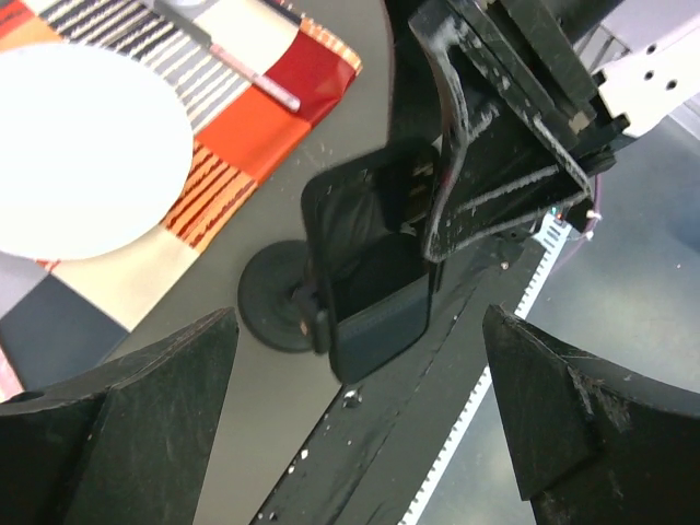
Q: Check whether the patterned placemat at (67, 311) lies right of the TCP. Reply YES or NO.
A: NO
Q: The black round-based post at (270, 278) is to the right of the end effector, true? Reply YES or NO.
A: NO
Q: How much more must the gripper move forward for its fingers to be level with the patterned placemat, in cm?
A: 12.4 cm along the approach axis.
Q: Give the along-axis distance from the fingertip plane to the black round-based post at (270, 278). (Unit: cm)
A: Still 17.5 cm.
